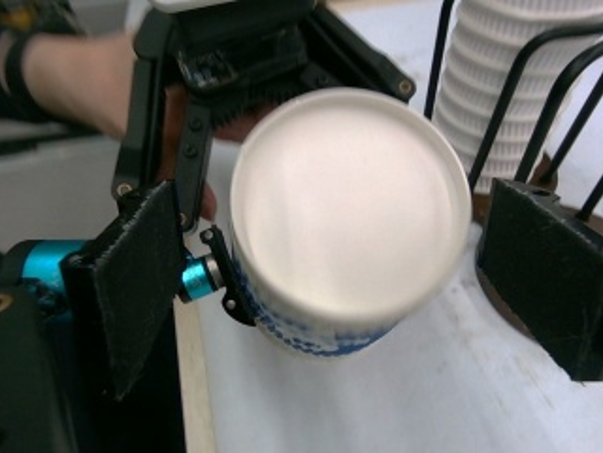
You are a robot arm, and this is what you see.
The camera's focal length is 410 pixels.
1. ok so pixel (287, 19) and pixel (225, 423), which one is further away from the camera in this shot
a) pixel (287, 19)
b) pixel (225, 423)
b) pixel (225, 423)
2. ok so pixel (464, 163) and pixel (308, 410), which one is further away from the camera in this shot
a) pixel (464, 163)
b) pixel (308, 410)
a) pixel (464, 163)
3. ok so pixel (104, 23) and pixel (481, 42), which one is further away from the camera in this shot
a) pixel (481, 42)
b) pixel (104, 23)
b) pixel (104, 23)
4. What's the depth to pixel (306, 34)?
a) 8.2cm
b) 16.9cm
b) 16.9cm
